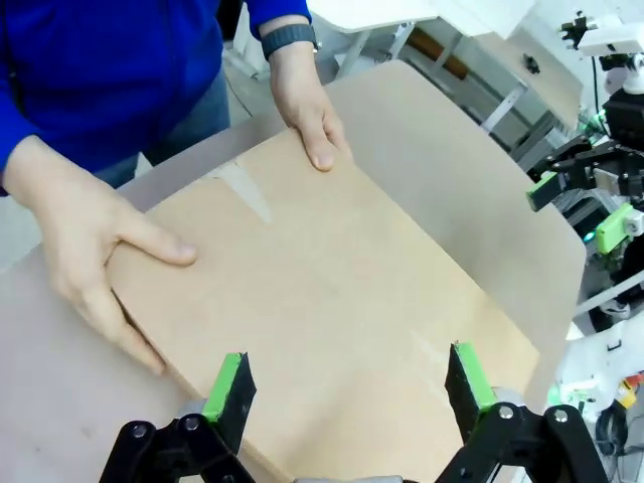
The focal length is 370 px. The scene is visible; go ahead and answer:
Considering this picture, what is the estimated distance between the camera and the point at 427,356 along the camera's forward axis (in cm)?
28.8

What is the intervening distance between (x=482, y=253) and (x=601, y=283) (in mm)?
2486

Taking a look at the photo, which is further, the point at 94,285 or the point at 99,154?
the point at 99,154

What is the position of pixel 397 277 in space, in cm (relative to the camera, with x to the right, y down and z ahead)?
(6.7, 2.7, 31.5)

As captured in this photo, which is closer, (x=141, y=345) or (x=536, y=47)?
(x=141, y=345)

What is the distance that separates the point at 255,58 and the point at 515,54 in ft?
4.43

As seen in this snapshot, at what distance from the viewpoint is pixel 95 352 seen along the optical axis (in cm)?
29.0

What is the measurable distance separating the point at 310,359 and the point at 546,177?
258mm

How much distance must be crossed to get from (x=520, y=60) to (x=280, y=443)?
5.855ft

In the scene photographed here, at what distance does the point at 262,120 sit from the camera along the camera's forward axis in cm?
49.2

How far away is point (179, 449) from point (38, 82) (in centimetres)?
37.3

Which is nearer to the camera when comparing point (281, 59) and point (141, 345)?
point (141, 345)

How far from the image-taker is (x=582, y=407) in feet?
1.94

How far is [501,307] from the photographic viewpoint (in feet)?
1.57

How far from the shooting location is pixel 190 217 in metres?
0.27

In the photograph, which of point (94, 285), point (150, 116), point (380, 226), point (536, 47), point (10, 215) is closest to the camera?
point (94, 285)

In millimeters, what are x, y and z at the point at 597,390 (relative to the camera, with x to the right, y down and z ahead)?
(577, 301, 566)

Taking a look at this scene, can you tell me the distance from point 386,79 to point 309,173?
435mm

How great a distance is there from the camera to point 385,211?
346mm

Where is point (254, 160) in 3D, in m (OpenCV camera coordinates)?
(-0.061, -0.078, 0.318)

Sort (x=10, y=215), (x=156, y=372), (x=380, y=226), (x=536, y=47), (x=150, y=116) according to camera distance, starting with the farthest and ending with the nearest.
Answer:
(x=536, y=47) → (x=10, y=215) → (x=150, y=116) → (x=380, y=226) → (x=156, y=372)

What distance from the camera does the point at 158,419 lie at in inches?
11.15

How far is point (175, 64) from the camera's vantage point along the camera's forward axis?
0.36 meters
